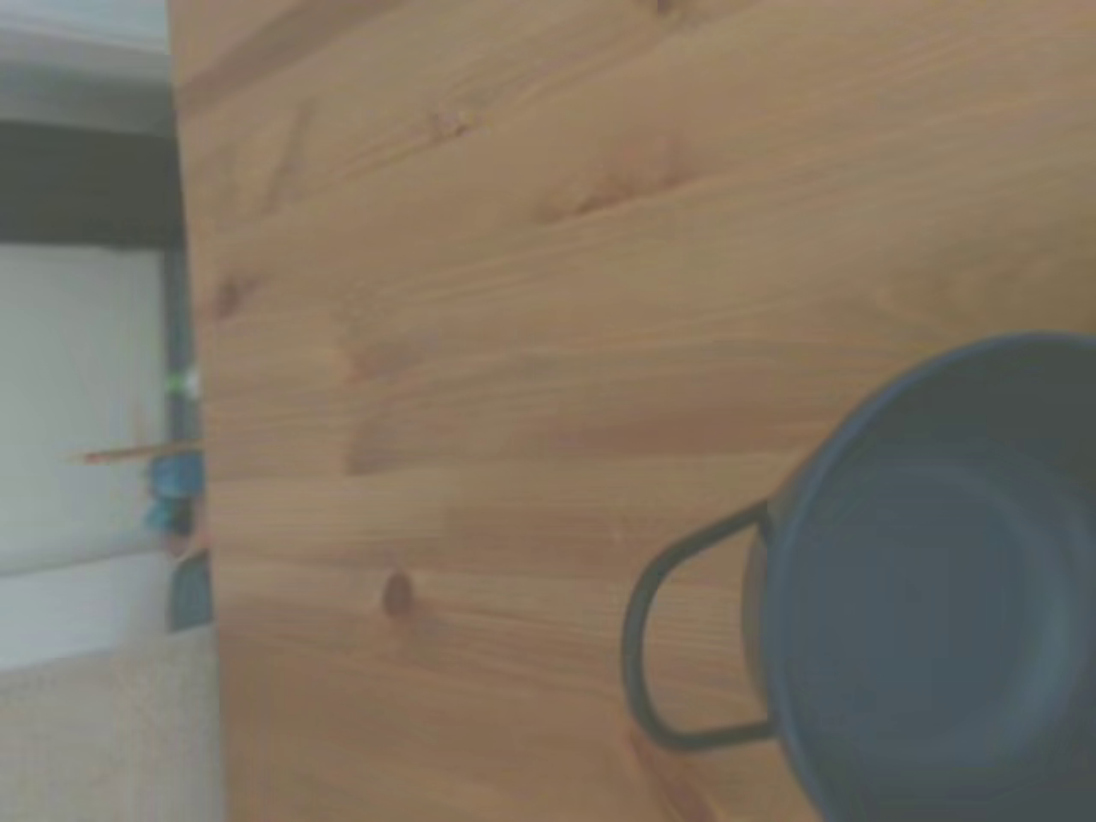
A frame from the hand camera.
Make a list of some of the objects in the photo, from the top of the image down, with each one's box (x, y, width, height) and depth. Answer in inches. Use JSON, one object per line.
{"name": "blue object", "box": [149, 452, 57, 46], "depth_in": 70.6}
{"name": "blue object", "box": [144, 500, 34, 34], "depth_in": 76.2}

